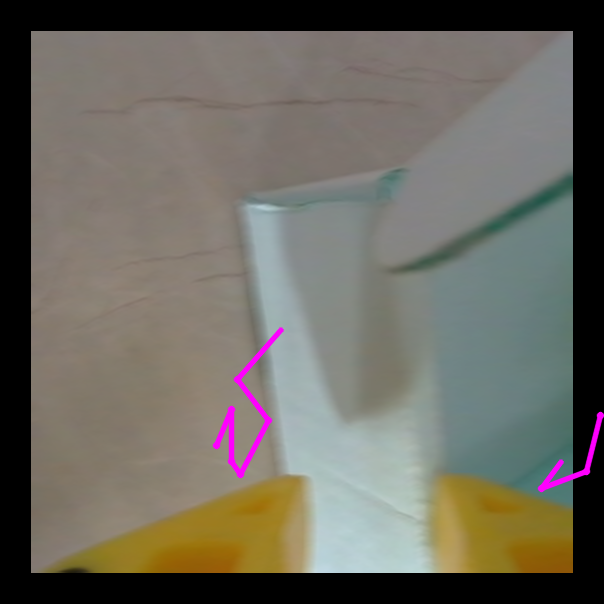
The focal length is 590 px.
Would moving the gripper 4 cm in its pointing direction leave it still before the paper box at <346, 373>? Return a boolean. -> false
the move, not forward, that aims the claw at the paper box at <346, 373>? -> 0.4 cm left and 1.4 cm up
